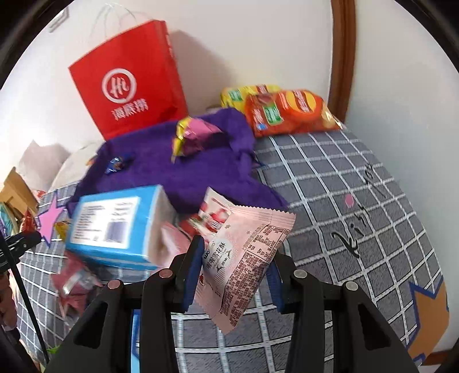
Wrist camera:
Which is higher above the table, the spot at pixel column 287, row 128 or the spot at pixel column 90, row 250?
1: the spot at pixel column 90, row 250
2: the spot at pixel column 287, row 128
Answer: 1: the spot at pixel column 90, row 250
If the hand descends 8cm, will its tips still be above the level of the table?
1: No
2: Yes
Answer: 1: No
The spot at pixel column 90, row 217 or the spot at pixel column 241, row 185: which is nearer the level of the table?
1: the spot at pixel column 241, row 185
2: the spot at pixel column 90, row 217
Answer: 1: the spot at pixel column 241, row 185
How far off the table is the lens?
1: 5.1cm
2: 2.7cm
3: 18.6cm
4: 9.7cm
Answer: 3: 18.6cm
